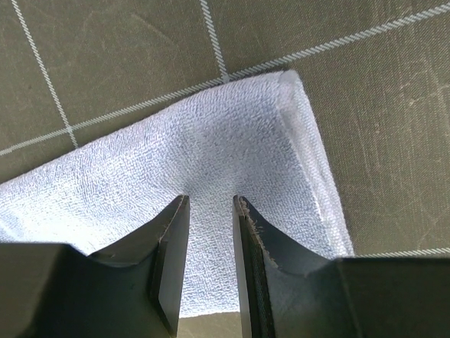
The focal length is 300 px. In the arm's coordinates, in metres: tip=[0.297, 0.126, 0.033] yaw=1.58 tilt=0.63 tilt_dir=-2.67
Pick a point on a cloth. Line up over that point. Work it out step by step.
Cloth: at (243, 136)
Spot straight below the gripper: (213, 200)
Error right in the picture ≈ 0.015 m
Error up in the picture ≈ 0.035 m
Picture right, in the arm's axes = (cos(yaw), sin(yaw)) = (cos(1.58), sin(1.58)) = (-0.009, 1.000)
Picture up, in the arm's axes = (-sin(yaw), cos(yaw)) = (-1.000, -0.009)
Move = error right × picture right + error up × picture up = 0.015 × (-0.009, 1.000) + 0.035 × (-1.000, -0.009) = (-0.035, 0.015) m
New position = tip + move = (0.297, 0.126) + (-0.035, 0.015) = (0.262, 0.141) m
Distance to move = √((-0.035)² + 0.015²) = 0.038 m
Lined up already (within 0.02 m)? 0.038 ≥ 0.02, so no
